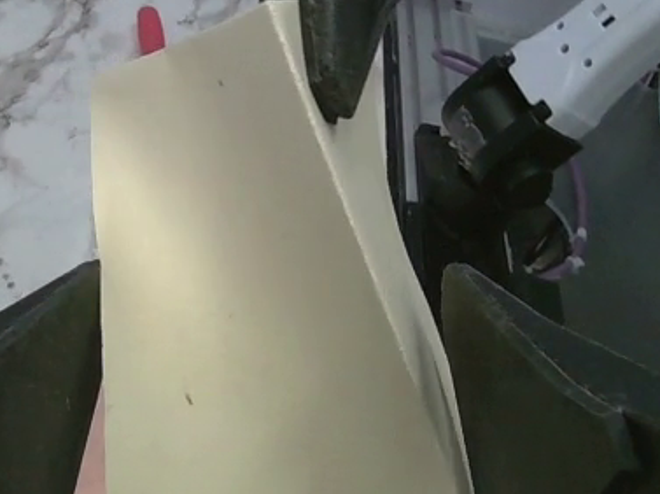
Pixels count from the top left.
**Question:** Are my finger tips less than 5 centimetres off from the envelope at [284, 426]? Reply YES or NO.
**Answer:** YES

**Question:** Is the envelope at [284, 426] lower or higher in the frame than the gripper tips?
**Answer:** lower

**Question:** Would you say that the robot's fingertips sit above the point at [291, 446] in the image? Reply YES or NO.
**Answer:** YES

